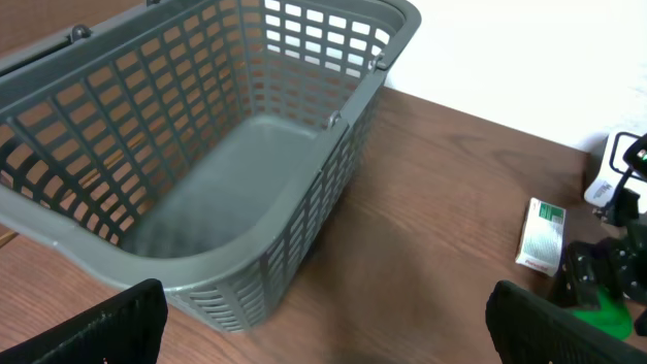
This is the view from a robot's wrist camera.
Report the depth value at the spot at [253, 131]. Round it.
It's about 61 centimetres away.
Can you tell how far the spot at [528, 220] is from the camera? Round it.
The spot at [528, 220] sits about 51 centimetres away.
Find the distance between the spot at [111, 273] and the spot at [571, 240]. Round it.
Estimated: 61 centimetres.
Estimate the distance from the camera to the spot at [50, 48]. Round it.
It's 31 centimetres away.
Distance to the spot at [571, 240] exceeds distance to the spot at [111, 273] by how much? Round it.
About 35 centimetres further away.
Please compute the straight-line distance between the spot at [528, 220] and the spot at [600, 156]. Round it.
Looks like 20 centimetres.
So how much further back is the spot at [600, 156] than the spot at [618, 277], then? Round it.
27 centimetres more distance.
